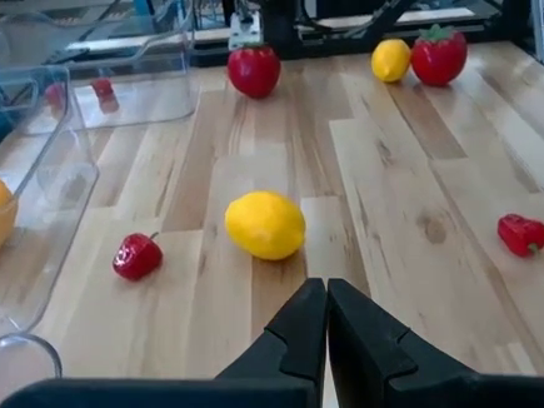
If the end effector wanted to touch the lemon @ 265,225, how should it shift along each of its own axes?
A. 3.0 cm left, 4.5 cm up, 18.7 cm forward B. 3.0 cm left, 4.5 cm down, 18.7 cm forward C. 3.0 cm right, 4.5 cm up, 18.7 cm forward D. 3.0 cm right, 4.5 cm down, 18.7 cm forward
B.
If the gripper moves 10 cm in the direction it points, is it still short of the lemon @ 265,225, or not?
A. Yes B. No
A.
